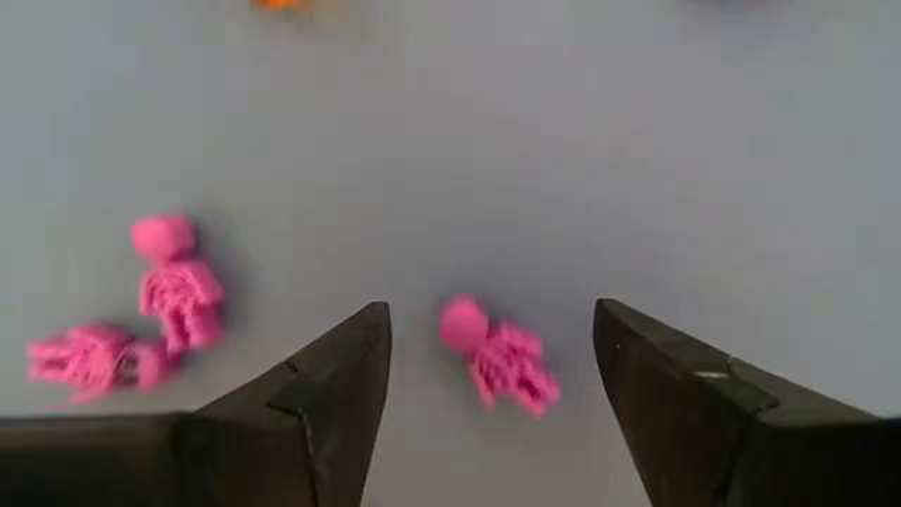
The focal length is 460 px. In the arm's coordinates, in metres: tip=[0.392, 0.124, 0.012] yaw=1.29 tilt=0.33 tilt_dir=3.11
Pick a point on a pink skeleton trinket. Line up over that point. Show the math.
Pink skeleton trinket: at (496, 357)
Spot straight below the gripper: (491, 328)
Error right in the image ≈ 0.002 m
Error up in the image ≈ -0.007 m
Image right, in the arm's axes = (cos(yaw), sin(yaw)) = (cos(1.29), sin(1.29)) = (0.277, 0.961)
Image up, in the arm's axes = (-sin(yaw), cos(yaw)) = (-0.961, 0.277)
Move = error right · image right + error up · image up = 0.002 · (0.277, 0.961) + (-0.007) · (-0.961, 0.277) = (0.007, 0.000) m
Goal = tip + move = (0.392, 0.124) + (0.007, 0.000) = (0.399, 0.124) m
Distance to move = √(0.007² + 0.000²) = 0.007 m
Lined up before moving (within 0.02 m)? 0.007 < 0.02, so yes
